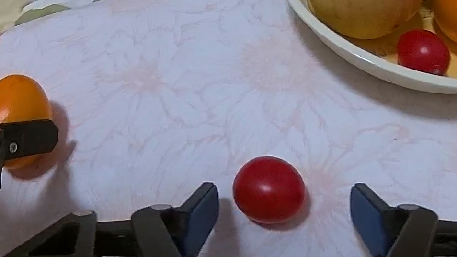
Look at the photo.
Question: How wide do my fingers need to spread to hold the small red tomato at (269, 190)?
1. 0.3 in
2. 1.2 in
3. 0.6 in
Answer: 2

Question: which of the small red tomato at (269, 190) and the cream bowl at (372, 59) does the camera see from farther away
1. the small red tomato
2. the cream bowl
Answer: 2

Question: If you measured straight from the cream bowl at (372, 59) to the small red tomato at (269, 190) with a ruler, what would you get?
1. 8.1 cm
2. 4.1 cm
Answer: 1

